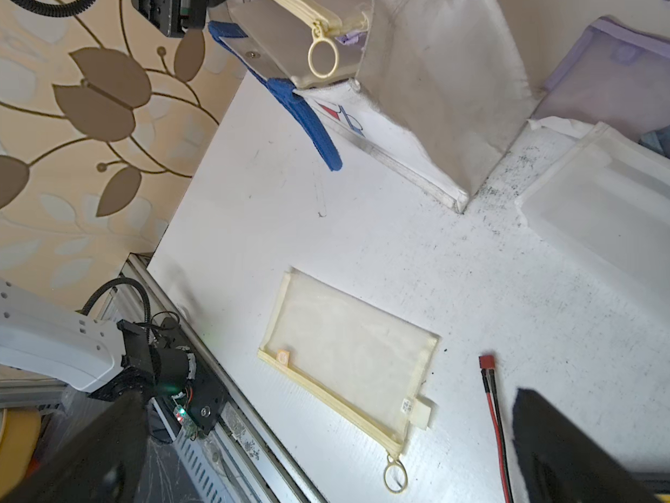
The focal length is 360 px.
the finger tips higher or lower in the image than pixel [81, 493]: Higher.
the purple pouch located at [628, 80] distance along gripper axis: 31.1 cm.
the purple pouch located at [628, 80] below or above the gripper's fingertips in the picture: Above.
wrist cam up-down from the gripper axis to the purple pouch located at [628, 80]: Up 3.3 cm.
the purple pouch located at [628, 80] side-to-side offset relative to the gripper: Right 29.8 cm.
